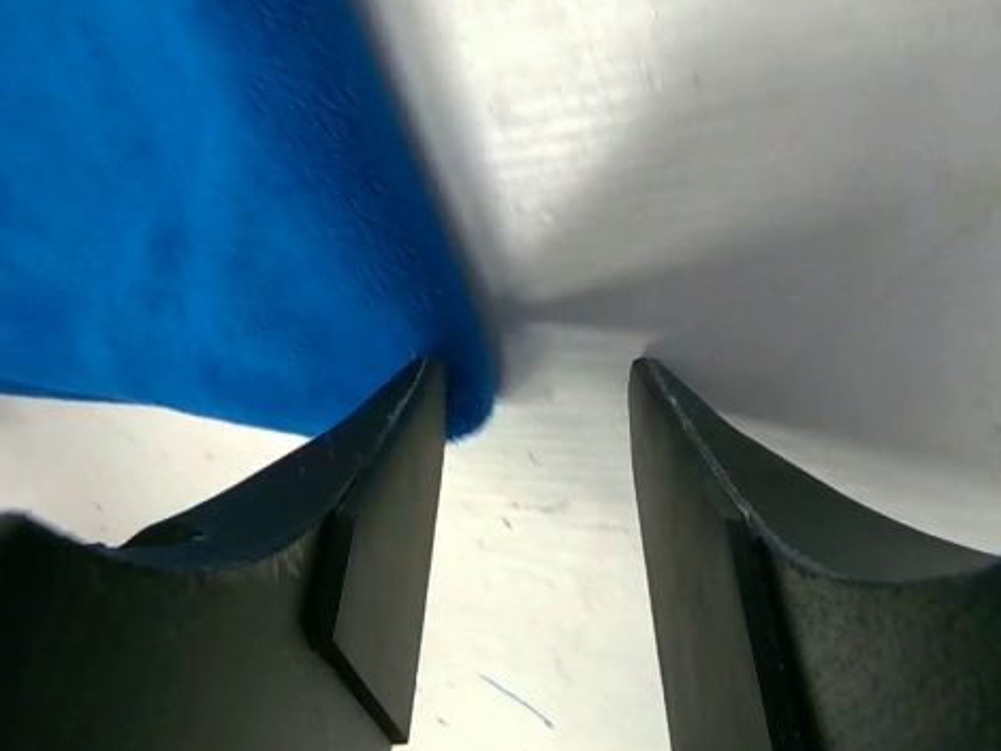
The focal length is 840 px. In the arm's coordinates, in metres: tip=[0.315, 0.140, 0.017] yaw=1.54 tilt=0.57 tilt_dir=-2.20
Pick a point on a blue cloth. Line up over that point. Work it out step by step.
Blue cloth: at (135, 186)
Spot straight below the gripper: (562, 345)
Error right in the image: about -0.095 m
Error up in the image: about 0.016 m
Image right, in the arm's axes = (cos(yaw), sin(yaw)) = (cos(1.54), sin(1.54)) = (0.031, 1.000)
Image up, in the arm's axes = (-sin(yaw), cos(yaw)) = (-1.000, 0.031)
Move = error right * image right + error up * image up = -0.095 * (0.031, 1.000) + 0.016 * (-1.000, 0.031) = (-0.019, -0.095) m
Goal = tip + move = (0.315, 0.140) + (-0.019, -0.095) = (0.296, 0.045) m
Length of the move = sqrt((-0.019)^2 + (-0.095)^2) = 0.097 m
Already lined up (within 0.02 m)? 0.097 >= 0.02, so no
